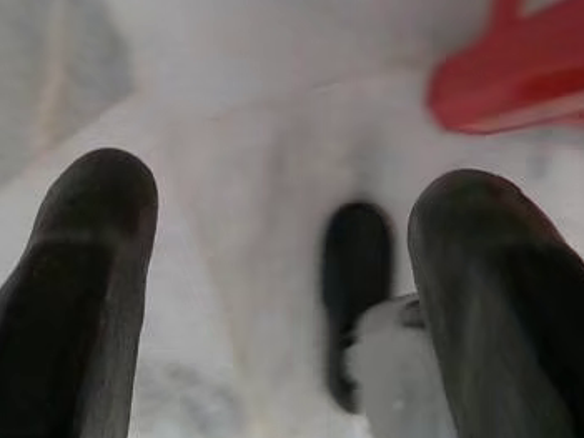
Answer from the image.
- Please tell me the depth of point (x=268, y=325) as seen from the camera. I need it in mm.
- ~655 mm
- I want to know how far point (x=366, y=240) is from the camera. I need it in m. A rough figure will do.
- ~0.63 m
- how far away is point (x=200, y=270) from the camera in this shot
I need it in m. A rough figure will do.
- ~0.65 m
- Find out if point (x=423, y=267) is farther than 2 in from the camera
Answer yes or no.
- Yes
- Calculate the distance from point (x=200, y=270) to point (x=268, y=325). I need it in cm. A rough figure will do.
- ~8 cm
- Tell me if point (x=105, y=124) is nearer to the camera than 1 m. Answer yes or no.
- Yes
